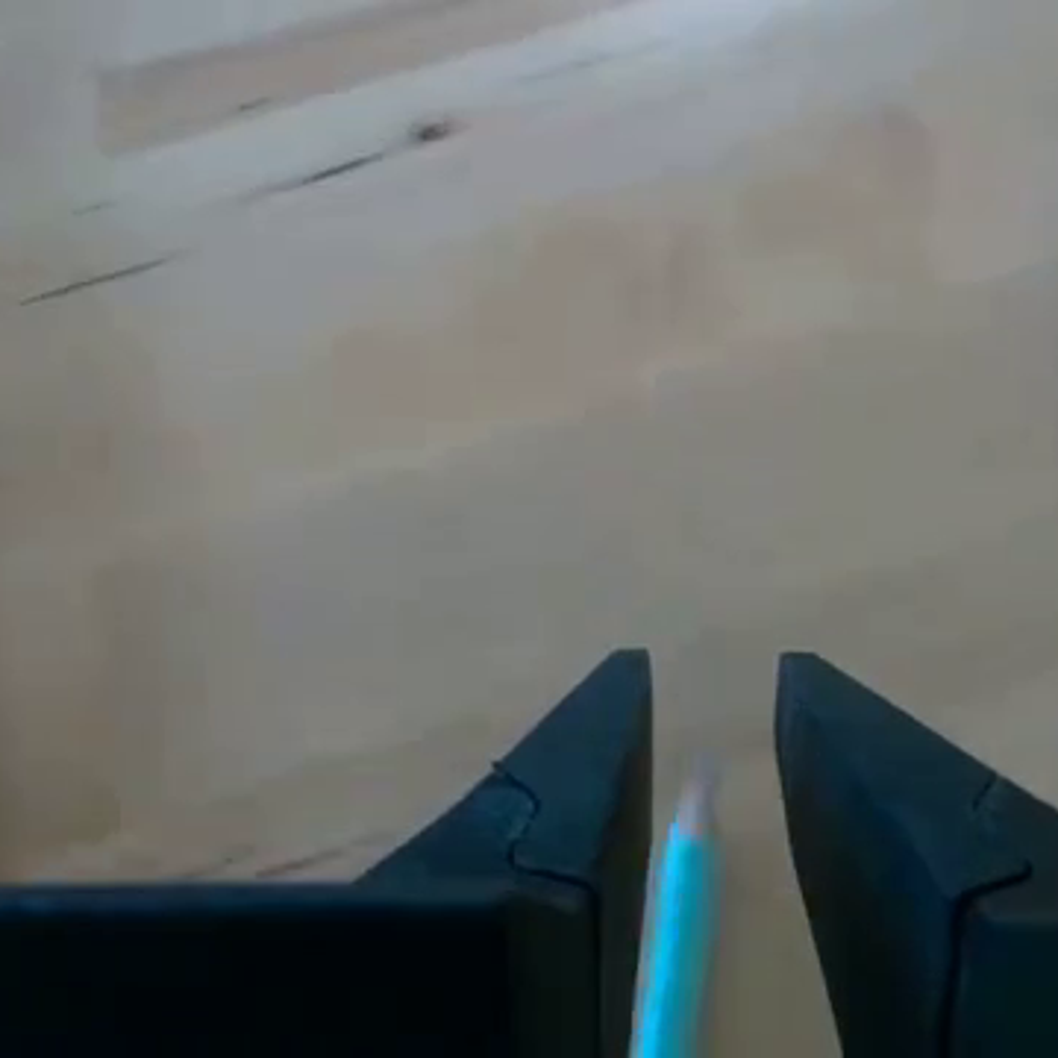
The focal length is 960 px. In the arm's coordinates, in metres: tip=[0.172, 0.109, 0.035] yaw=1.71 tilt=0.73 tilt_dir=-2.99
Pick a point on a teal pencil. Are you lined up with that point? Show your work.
Teal pencil: pixel (686, 868)
Spot straight below the gripper: (705, 765)
Gap right in the image: about -0.003 m
Gap up in the image: about -0.016 m
Image right, in the arm's axes = (cos(yaw), sin(yaw)) = (cos(1.71), sin(1.71)) = (-0.139, 0.990)
Image up, in the arm's axes = (-sin(yaw), cos(yaw)) = (-0.990, -0.139)
Move = gap right * image right + gap up * image up = -0.003 * (-0.139, 0.990) + (-0.016) * (-0.990, -0.139) = (0.016, -0.001) m
New position = tip + move = (0.172, 0.109) + (0.016, -0.001) = (0.188, 0.108) m
Distance to move = sqrt(0.016^2 + (-0.001)^2) = 0.016 m
Lined up (within 0.02 m)? 0.016 < 0.02, so yes
